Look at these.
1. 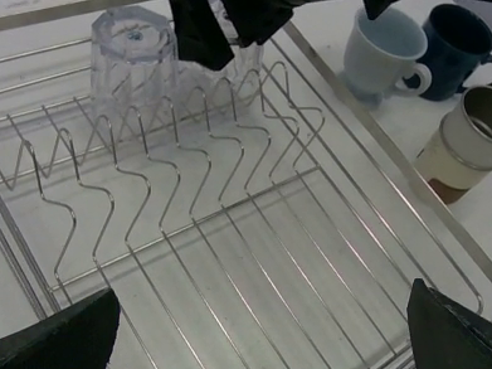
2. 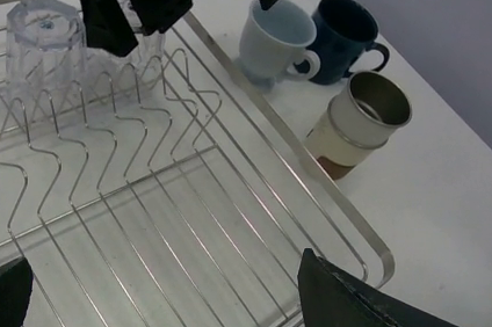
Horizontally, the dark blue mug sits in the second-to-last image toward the right.
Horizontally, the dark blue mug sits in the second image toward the right.
